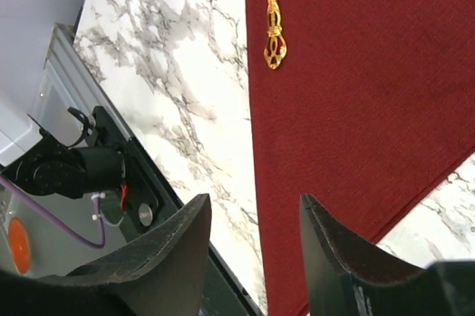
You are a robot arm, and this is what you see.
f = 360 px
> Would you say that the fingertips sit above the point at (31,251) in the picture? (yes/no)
Yes.
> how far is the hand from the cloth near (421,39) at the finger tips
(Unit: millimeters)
182 mm.
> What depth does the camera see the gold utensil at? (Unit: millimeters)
324 mm.
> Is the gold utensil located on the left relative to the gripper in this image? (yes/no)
No.
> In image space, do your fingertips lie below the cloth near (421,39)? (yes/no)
Yes.
